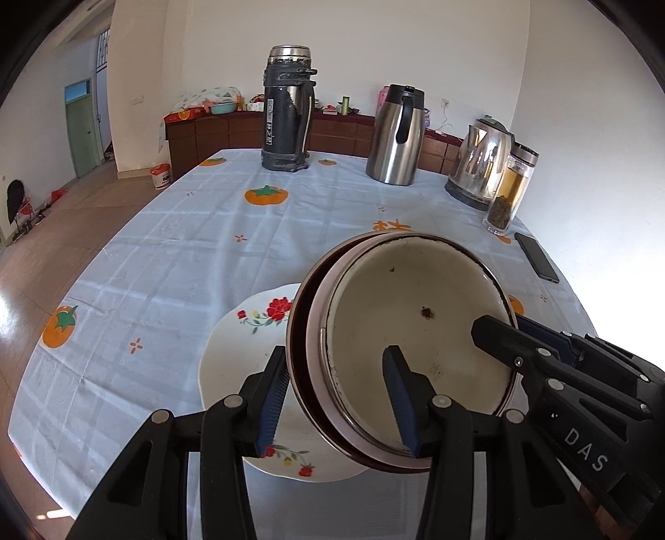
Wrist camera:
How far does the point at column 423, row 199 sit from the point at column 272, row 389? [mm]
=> ~574 mm
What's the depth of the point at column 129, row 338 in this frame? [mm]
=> Close to 220 mm.
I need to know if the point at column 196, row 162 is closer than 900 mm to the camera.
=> No
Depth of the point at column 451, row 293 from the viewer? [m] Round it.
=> Its depth is about 0.15 m.
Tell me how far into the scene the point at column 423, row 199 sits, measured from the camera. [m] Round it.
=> About 0.55 m.
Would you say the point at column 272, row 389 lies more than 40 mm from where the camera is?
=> Yes
